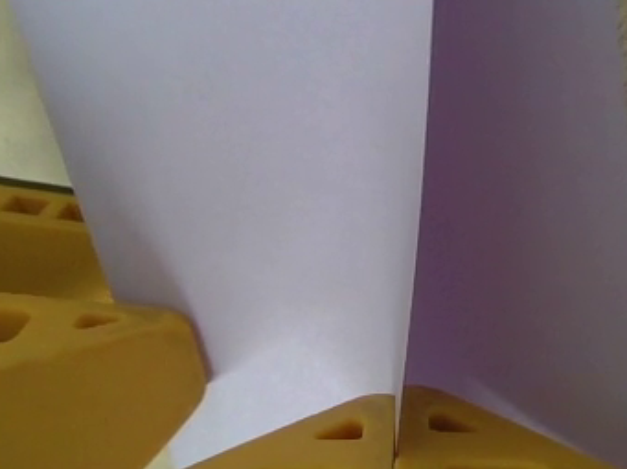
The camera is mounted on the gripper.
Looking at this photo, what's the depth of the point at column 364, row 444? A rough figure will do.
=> Approximately 8 centimeters
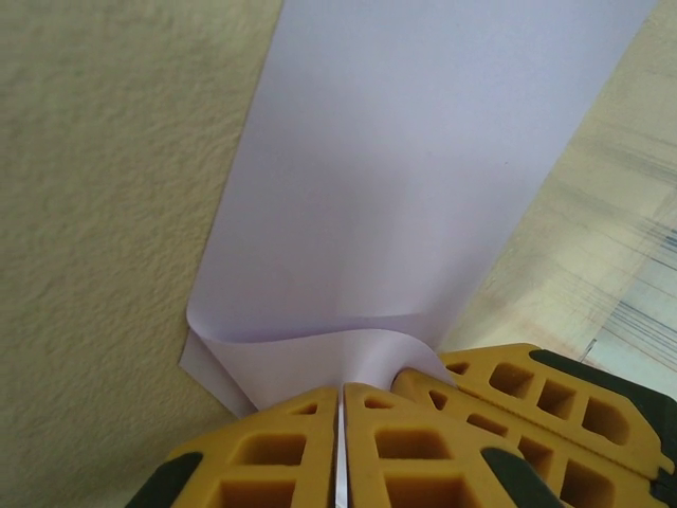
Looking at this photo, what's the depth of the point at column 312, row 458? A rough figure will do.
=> Approximately 6 centimeters
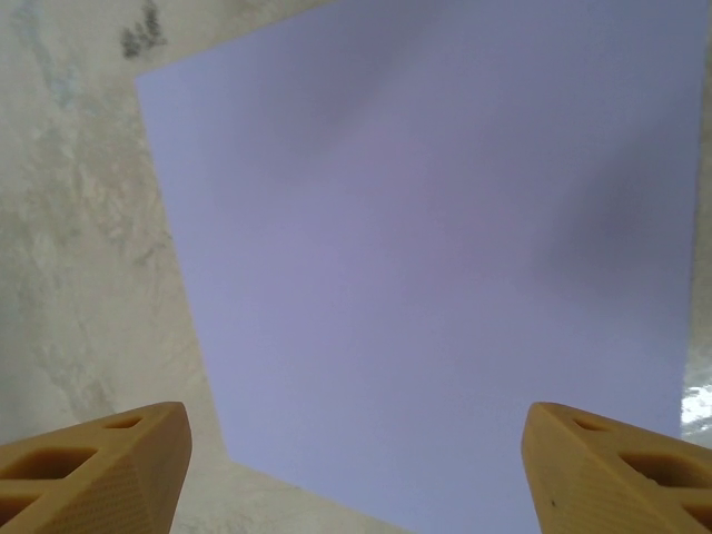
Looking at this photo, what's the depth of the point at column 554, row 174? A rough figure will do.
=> Approximately 11 centimeters
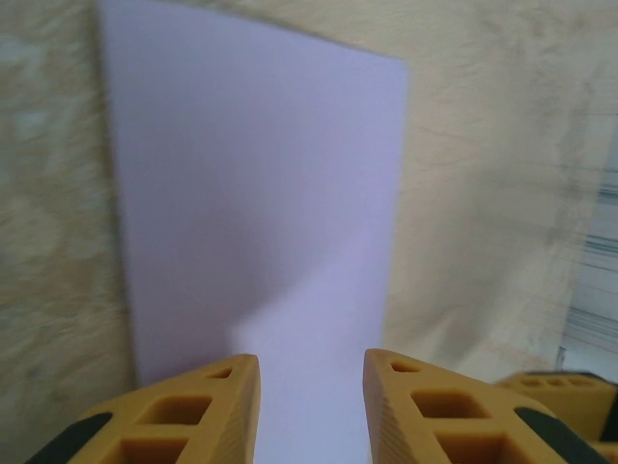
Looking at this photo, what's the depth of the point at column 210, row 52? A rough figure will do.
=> Approximately 8 centimeters
